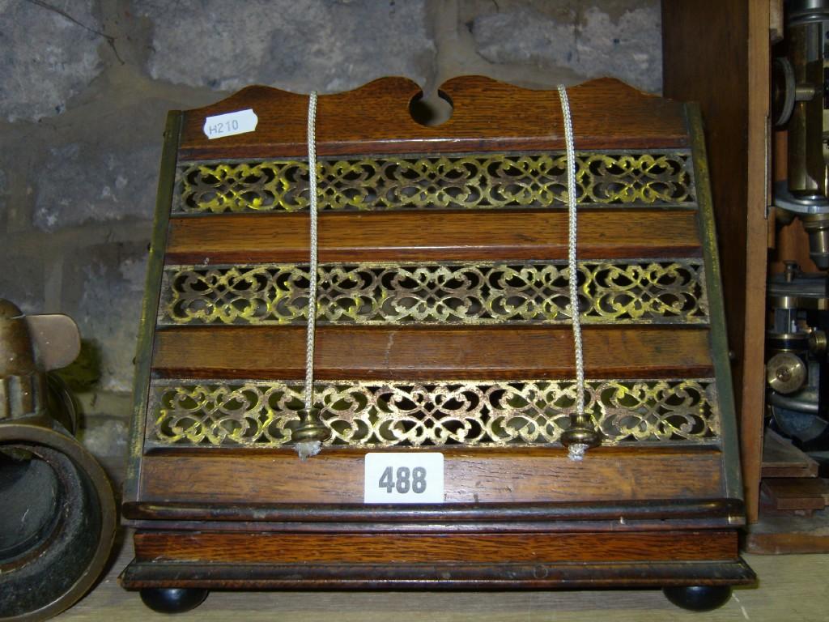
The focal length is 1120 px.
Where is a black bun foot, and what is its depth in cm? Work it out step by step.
Position in the image: (172, 598)
Endpoints: (141, 598), (206, 597)
Apparent size = √((206 − 141)² + (598 − 597)²) = 65 px
Physical size ≈ 3.7 cm
Depth = focal length × physical size ÷ apparent size = 1120 × 3.7 ÷ 65 = 63.8 cm
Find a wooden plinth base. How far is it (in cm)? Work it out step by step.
Position in the image: (434, 559)
Endpoints: (125, 568), (741, 564)
Apparent size = √((741 − 125)² + (568 − 564)²) = 616 px
Physical size ≈ 34.3 cm
Depth = focal length × physical size ÷ apparent size = 1120 × 34.3 ÷ 616 = 62.4 cm
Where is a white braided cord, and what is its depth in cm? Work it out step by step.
Position in the image: (572, 250)
Endpoints: (562, 84), (582, 453)
Apparent size = √((582 − 562)² + (453 − 84)²) = 370 px
Physical size ≈ 21.7 cm
Depth = focal length × physical size ÷ apparent size = 1120 × 21.7 ÷ 370 = 65.7 cm
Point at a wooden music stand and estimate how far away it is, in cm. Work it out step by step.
Position in the image: (435, 350)
Endpoints: (141, 359), (723, 335)
Apparent size = √((723 − 141)² + (359 − 335)²) = 582 px
Physical size ≈ 33.9 cm
Depth = focal length × physical size ÷ apparent size = 1120 × 33.9 ÷ 582 = 65.2 cm
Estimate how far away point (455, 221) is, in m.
0.67
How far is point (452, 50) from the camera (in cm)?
85.5
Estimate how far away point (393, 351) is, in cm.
64.8
